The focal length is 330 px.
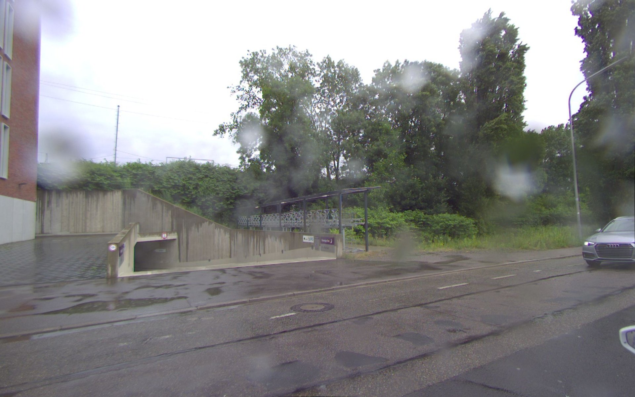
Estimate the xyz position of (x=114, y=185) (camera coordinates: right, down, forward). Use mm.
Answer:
(-20992, -1556, 33362)

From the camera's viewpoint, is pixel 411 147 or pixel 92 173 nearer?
pixel 92 173

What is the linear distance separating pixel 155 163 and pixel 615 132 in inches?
1825

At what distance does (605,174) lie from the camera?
27.6 meters

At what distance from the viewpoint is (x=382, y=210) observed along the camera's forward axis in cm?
3012

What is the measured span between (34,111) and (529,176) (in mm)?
61395

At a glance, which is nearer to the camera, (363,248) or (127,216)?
(363,248)

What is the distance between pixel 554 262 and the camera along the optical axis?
1006 cm

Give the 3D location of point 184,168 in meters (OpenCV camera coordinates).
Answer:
(-15.54, -3.53, 37.36)

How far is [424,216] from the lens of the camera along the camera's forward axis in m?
34.9

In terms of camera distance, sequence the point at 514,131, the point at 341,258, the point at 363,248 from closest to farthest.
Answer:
the point at 341,258 < the point at 363,248 < the point at 514,131

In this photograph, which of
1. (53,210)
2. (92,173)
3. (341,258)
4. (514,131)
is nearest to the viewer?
(341,258)

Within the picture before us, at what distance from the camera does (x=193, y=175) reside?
37.2 m

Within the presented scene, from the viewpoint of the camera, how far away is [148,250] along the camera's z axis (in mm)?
31741

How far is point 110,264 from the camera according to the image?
989 cm

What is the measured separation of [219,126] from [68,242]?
66.4ft

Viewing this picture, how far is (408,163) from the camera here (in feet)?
134

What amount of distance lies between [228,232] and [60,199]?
16641mm

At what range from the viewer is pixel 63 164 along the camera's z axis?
31.9 metres

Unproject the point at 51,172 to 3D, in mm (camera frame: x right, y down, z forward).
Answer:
(-25128, -2530, 30434)

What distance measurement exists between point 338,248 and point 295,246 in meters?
4.12

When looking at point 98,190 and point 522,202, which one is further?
point 522,202

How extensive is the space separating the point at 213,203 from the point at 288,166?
977 centimetres
